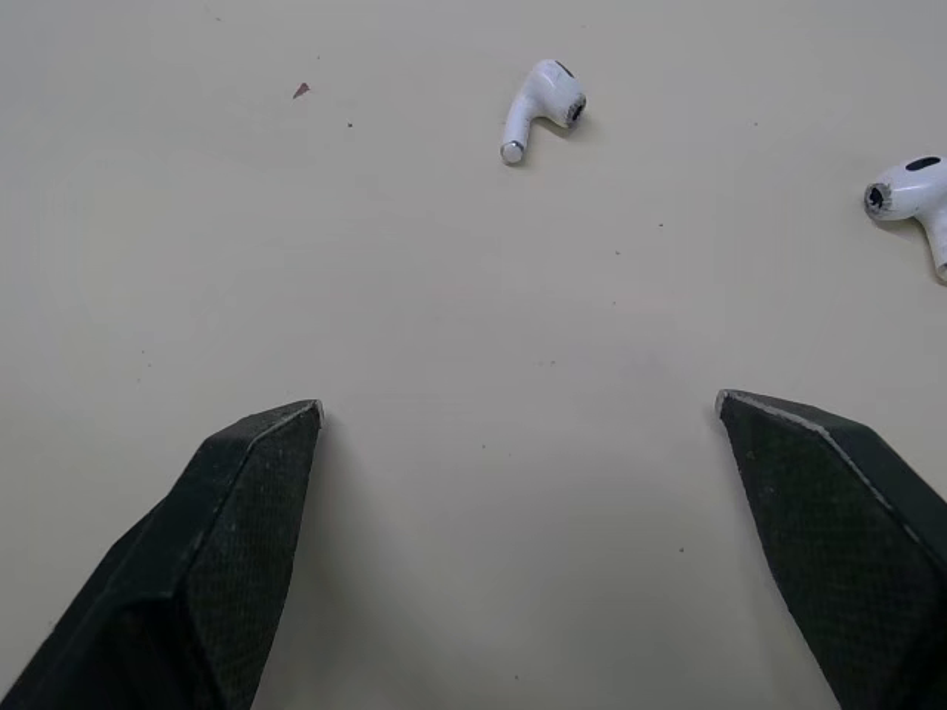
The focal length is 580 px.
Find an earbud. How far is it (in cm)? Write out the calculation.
Position in the image: (551, 92)
Edges: (501, 147), (573, 75)
Size in the image = sqrt((573 - 501)^2 + (147 - 75)^2) = 102 px
True size ≈ 2.4 cm
Distance from the camera = focal length * true size / size in the image = 580 * 2.4 / 102 = 13.6 cm
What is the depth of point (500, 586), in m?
0.092
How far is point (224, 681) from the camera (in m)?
0.064
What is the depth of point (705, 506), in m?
0.097
